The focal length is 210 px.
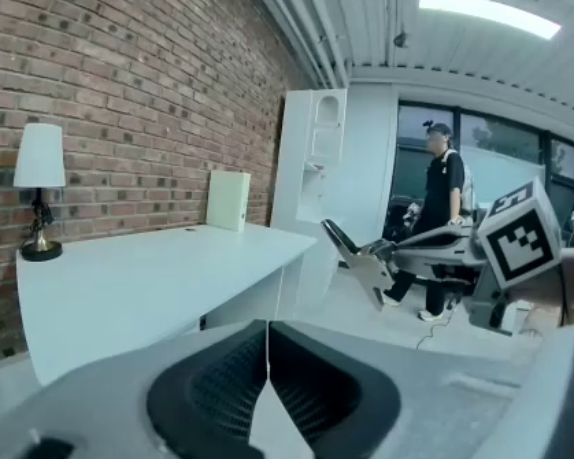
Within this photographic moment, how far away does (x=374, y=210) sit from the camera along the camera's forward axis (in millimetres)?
2794

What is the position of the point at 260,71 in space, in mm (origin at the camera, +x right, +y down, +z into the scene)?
(-180, -1236, 1365)

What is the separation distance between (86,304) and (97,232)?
0.486 m

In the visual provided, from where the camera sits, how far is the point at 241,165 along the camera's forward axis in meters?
1.426

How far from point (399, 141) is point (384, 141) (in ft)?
1.093

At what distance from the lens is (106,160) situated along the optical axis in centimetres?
58.7

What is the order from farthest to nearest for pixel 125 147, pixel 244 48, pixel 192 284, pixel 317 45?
pixel 317 45, pixel 244 48, pixel 125 147, pixel 192 284

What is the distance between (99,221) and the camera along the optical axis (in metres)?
0.613

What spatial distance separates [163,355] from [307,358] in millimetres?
58

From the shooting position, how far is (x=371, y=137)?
2.704m

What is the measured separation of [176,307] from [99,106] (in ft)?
2.506

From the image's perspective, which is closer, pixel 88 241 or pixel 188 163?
pixel 88 241

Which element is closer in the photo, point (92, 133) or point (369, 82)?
point (92, 133)

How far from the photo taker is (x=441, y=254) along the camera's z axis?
20.5cm

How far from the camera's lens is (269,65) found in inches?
56.92

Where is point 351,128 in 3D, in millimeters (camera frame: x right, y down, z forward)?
(957, -1462, 2781)

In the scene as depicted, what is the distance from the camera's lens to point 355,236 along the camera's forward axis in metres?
2.908

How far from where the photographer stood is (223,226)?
113.3 centimetres

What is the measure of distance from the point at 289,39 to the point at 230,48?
1078 millimetres

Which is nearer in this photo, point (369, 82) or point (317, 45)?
point (317, 45)

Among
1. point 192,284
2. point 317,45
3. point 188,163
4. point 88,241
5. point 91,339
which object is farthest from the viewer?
point 317,45

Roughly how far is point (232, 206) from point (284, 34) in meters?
1.837

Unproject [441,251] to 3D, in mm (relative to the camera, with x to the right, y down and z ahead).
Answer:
(174, 25, 207)
